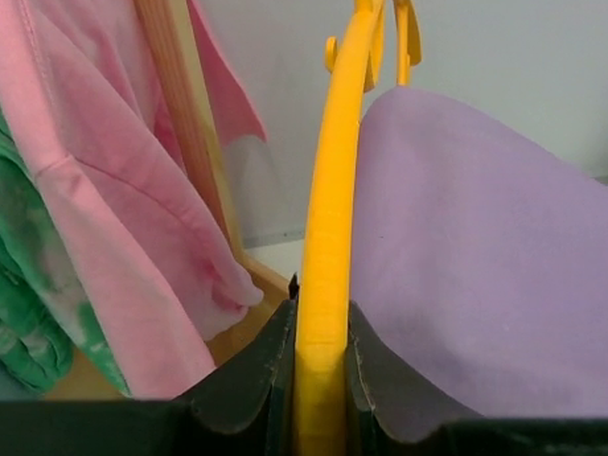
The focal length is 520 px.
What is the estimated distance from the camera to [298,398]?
97 millimetres

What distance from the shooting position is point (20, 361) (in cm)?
36.5

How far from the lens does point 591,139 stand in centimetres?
77.0

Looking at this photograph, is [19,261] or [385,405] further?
[19,261]

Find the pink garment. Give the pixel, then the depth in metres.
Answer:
[86,155], 0.214 metres

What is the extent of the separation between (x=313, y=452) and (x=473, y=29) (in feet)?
2.021

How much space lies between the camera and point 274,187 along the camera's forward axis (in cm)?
72.3

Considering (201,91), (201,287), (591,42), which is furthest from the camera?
(591,42)

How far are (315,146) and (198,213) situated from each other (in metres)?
0.405

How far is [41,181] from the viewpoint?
0.196 meters

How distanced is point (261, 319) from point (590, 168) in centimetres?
58.0

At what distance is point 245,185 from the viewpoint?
712mm

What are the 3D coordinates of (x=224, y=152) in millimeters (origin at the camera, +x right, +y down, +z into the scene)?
(-103, -96, 671)

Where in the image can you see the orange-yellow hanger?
(336, 168)

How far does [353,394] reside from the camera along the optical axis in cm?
8.4

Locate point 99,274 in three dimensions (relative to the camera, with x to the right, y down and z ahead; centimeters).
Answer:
(-8.8, 2.0, 22.4)

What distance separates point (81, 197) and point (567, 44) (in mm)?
647

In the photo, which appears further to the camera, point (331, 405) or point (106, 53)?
point (106, 53)

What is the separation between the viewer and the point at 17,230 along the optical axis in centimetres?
28.1
